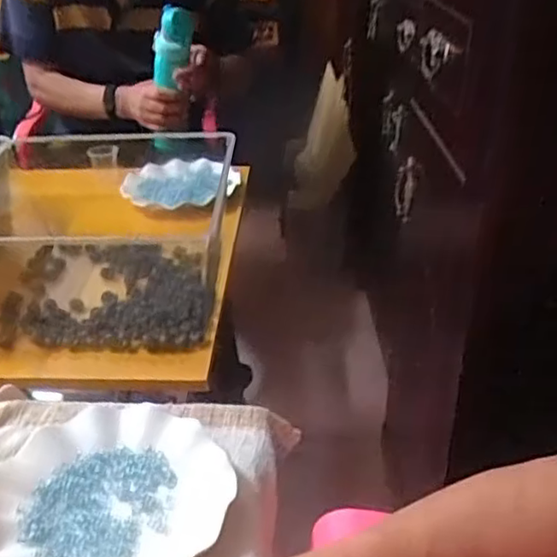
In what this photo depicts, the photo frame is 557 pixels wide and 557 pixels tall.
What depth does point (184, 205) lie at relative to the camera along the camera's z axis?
995 millimetres

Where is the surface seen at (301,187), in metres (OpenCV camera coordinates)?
(0.063, -0.257, 1.880)

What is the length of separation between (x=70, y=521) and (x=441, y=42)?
1.865 feet

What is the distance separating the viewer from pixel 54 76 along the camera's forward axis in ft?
4.266

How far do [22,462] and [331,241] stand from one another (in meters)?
1.415

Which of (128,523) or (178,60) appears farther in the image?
(178,60)

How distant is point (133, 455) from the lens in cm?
52.9

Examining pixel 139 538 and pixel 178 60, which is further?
pixel 178 60

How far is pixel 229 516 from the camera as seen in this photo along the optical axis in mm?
461

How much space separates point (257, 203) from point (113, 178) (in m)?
0.850

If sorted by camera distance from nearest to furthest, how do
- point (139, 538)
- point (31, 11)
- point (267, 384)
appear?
point (139, 538) → point (31, 11) → point (267, 384)

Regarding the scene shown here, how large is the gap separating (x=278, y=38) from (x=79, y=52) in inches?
24.56

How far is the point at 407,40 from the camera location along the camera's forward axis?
100.9cm

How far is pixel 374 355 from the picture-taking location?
1.550 m

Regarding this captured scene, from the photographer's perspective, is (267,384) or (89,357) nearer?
(89,357)

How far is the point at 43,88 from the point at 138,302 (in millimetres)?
782

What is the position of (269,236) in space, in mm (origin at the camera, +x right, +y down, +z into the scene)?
(-27, -120, 1888)

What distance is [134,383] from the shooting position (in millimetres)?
646

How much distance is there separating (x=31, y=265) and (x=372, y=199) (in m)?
1.096

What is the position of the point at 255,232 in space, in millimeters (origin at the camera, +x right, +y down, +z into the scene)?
(-68, -129, 1874)

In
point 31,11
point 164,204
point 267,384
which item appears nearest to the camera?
point 164,204

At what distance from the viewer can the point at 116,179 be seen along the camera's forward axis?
1.116m

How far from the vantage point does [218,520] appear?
455 millimetres
